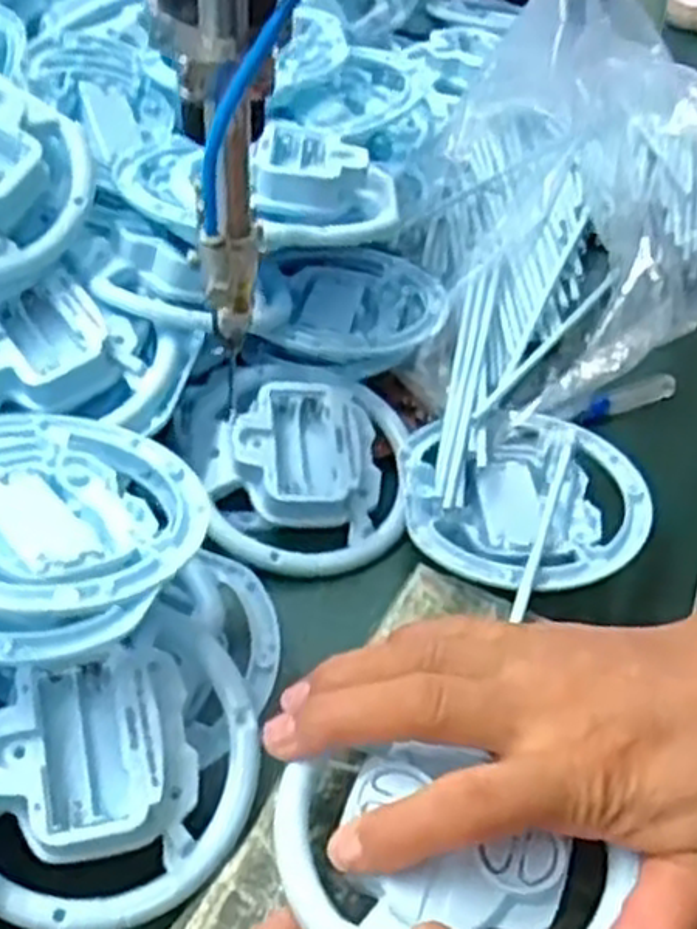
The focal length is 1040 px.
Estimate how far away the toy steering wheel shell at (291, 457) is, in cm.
44.3
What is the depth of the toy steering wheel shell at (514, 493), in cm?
43.5
